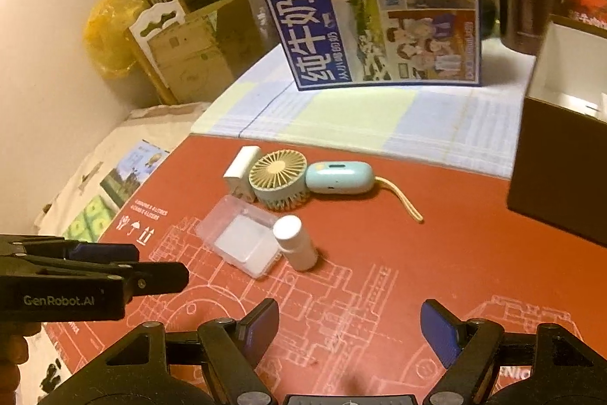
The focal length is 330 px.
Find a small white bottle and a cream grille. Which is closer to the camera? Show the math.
Small white bottle: pixel (295, 249), depth ≈ 26.2 cm
Cream grille: pixel (281, 178), depth ≈ 32.1 cm
Comparison: 26.2 < 32.1
Closer: small white bottle
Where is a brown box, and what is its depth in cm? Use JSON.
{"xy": [601, 182], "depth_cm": 19.1}
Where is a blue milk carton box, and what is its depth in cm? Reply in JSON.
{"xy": [377, 15], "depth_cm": 35.1}
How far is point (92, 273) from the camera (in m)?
0.117
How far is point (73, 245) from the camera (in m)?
0.167
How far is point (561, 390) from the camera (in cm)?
5.3
